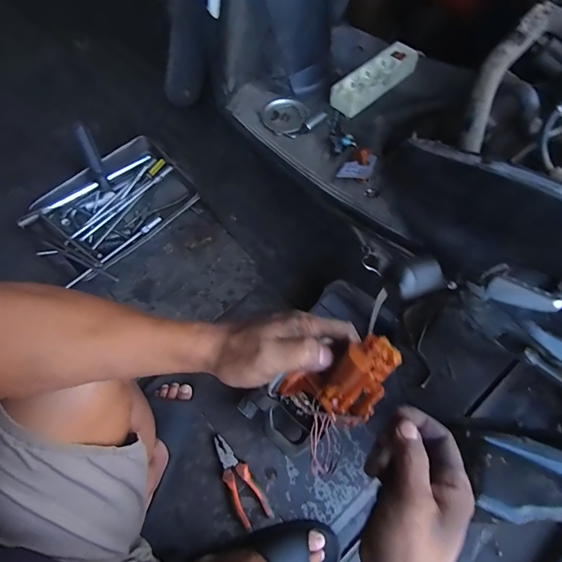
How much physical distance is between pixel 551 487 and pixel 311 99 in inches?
28.82

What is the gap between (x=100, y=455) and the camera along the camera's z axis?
14.29 inches

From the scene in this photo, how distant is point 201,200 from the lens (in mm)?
875

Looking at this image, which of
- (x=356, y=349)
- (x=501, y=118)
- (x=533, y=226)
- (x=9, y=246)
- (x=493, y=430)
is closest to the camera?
(x=356, y=349)

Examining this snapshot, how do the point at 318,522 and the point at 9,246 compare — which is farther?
the point at 9,246

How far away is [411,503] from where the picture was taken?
25.0 cm

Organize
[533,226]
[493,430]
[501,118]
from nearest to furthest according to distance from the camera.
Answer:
[533,226] → [501,118] → [493,430]

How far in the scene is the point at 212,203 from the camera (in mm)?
875

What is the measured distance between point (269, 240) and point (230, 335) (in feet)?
1.970

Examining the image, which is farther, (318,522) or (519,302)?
(318,522)

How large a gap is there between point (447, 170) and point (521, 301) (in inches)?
6.99

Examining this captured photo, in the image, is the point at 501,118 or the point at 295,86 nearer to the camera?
the point at 501,118

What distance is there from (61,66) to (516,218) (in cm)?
115.7

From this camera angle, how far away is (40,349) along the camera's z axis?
275 millimetres

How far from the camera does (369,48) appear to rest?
29.59 inches

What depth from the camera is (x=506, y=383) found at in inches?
31.50

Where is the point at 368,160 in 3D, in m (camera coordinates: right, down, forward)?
(0.143, -0.197, 0.586)

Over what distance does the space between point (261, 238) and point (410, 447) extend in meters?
0.661

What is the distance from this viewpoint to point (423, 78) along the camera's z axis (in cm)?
69.5

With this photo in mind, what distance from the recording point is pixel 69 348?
0.286 meters

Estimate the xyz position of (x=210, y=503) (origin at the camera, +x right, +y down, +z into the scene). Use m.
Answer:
(-0.132, 0.416, 0.669)

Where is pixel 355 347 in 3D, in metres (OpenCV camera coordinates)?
(0.055, 0.049, 0.266)

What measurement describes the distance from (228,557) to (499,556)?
53.6 cm
